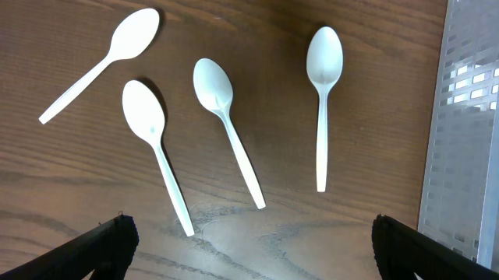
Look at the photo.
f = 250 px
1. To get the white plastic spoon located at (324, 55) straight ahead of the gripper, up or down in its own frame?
Up
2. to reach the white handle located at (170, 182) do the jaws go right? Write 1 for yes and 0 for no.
0
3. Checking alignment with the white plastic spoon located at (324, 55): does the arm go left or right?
Right
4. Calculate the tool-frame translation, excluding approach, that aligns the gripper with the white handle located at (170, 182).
Left by 8.4 cm and down by 8.3 cm
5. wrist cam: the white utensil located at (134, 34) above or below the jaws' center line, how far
Up by 5.6 cm
